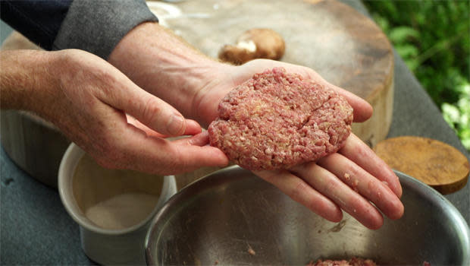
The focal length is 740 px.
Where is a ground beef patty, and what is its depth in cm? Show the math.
Position in the image: (280, 121)
Edge pixels: (208, 128), (351, 114)
Apparent size = √((351 - 208)² + (128 - 114)²) = 144 px
True size ≈ 10.3 cm
Distance from the camera = focal length × true size / apparent size = 740 × 10.3 / 144 = 52.9 cm
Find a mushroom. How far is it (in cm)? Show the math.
Position in the image: (254, 47)
Edge pixels: (218, 55), (283, 40)
Apparent size = √((283 - 218)² + (55 - 40)²) = 67 px
True size ≈ 6.4 cm
Distance from the camera = focal length × true size / apparent size = 740 × 6.4 / 67 = 70.7 cm
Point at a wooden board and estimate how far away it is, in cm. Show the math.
Position in the image: (426, 161)
Edge pixels: (377, 144), (468, 176)
Apparent size = √((468 - 377)² + (176 - 144)²) = 96 px
True size ≈ 8.2 cm
Distance from the camera = focal length × true size / apparent size = 740 × 8.2 / 96 = 63.2 cm
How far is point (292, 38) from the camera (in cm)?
75.8
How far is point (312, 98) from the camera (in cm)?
55.0
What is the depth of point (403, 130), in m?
0.775
